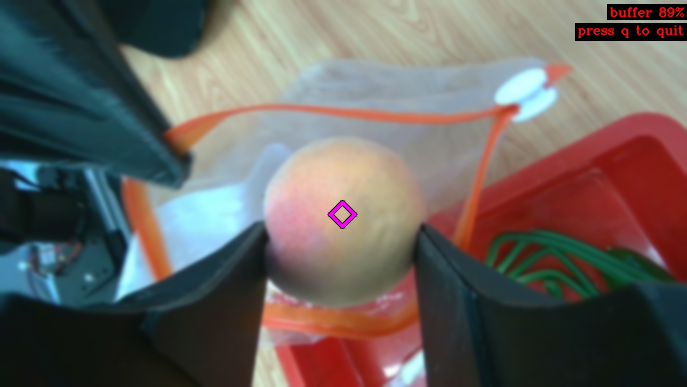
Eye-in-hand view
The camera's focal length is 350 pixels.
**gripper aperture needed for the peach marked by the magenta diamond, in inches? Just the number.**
2.3

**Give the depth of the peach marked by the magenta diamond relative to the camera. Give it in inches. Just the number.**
4.6

